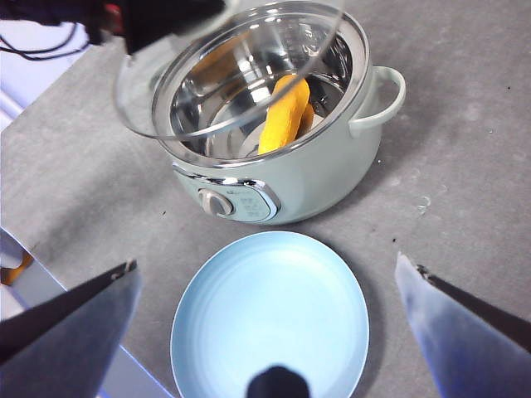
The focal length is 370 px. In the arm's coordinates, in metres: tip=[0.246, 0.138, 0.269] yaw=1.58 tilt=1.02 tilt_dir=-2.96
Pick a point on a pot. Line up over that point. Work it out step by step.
Pot: pixel (299, 166)
Going straight down, the gripper lands at: (342, 390)
Gap right in the image ≈ -0.010 m
Gap up in the image ≈ 0.166 m
Image right, in the arm's axes = (cos(yaw), sin(yaw)) = (cos(1.58), sin(1.58)) = (-0.009, 1.000)
Image up, in the arm's axes = (-sin(yaw), cos(yaw)) = (-1.000, -0.009)
Move = gap right · image right + gap up · image up = -0.010 · (-0.009, 1.000) + 0.166 · (-1.000, -0.009) = (-0.166, -0.011) m
New position = tip + move = (0.246, 0.138) + (-0.166, -0.011) = (0.080, 0.127) m
Distance to move = √((-0.166)² + (-0.011)²) = 0.166 m
Lined up before the move (within 0.02 m)? 0.166 ≥ 0.02, so no
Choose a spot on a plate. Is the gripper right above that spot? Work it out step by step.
Plate: pixel (270, 318)
Going straight down, the gripper lands at: (342, 390)
Gap right in the image ≈ -0.067 m
Gap up in the image ≈ 0.069 m
Image right, in the arm's axes = (cos(yaw), sin(yaw)) = (cos(1.58), sin(1.58)) = (-0.009, 1.000)
Image up, in the arm's axes = (-sin(yaw), cos(yaw)) = (-1.000, -0.009)
Move = gap right · image right + gap up · image up = -0.067 · (-0.009, 1.000) + 0.069 · (-1.000, -0.009) = (-0.068, -0.068) m
New position = tip + move = (0.246, 0.138) + (-0.068, -0.068) = (0.178, 0.070) m
Distance to move = √((-0.068)² + (-0.068)²) = 0.096 m
Lined up (within 0.02 m)? 0.096 ≥ 0.02, so no
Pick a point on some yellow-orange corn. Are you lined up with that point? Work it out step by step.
Yellow-orange corn: pixel (282, 116)
Going straight down, the gripper lands at: (342, 390)
Gap right in the image ≈ -0.031 m
Gap up in the image ≈ 0.260 m
Image right, in the arm's axes = (cos(yaw), sin(yaw)) = (cos(1.58), sin(1.58)) = (-0.009, 1.000)
Image up, in the arm's axes = (-sin(yaw), cos(yaw)) = (-1.000, -0.009)
Move = gap right · image right + gap up · image up = -0.031 · (-0.009, 1.000) + 0.260 · (-1.000, -0.009) = (-0.260, -0.033) m
New position = tip + move = (0.246, 0.138) + (-0.260, -0.033) = (-0.014, 0.105) m
Distance to move = √((-0.260)² + (-0.033)²) = 0.262 m
Lined up (within 0.02 m)? 0.262 ≥ 0.02, so no
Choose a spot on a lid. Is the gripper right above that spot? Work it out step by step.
Lid: pixel (167, 83)
Going straight down, the gripper lands at: (342, 390)
Gap right in the image ≈ -0.157 m
Gap up in the image ≈ 0.304 m
Image right, in the arm's axes = (cos(yaw), sin(yaw)) = (cos(1.58), sin(1.58)) = (-0.009, 1.000)
Image up, in the arm's axes = (-sin(yaw), cos(yaw)) = (-1.000, -0.009)
Move = gap right · image right + gap up · image up = -0.157 · (-0.009, 1.000) + 0.304 · (-1.000, -0.009) = (-0.303, -0.160) m
New position = tip + move = (0.246, 0.138) + (-0.303, -0.160) = (-0.057, -0.022) m
Distance to move = √((-0.303)² + (-0.160)²) = 0.343 m
Lined up (within 0.02 m)? 0.343 ≥ 0.02, so no
